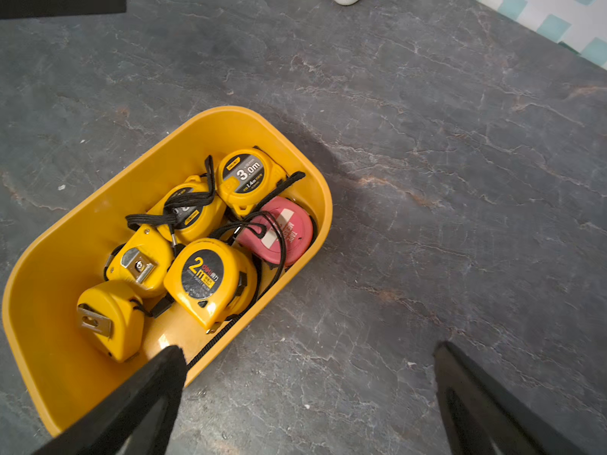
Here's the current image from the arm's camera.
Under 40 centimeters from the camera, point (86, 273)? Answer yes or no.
Yes
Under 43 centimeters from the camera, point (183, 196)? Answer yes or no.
Yes
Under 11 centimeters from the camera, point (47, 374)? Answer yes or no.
No
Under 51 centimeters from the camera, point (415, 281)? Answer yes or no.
Yes
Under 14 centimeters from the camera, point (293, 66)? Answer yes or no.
No
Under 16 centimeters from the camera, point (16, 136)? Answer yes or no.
No
